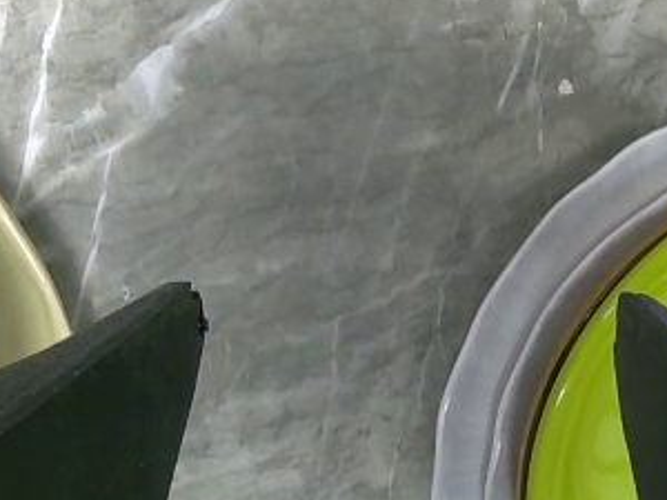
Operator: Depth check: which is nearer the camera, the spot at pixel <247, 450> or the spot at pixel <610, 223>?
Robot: The spot at pixel <610, 223>
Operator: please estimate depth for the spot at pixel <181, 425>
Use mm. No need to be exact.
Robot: 146 mm
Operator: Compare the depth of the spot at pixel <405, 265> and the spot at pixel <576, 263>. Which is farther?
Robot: The spot at pixel <405, 265>
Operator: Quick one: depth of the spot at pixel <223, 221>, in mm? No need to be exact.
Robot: 251 mm
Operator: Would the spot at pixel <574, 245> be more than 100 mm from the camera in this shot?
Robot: Yes
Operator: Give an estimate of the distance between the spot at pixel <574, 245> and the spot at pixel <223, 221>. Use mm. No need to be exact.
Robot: 98 mm
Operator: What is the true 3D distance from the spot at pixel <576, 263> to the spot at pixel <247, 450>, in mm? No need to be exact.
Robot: 113 mm
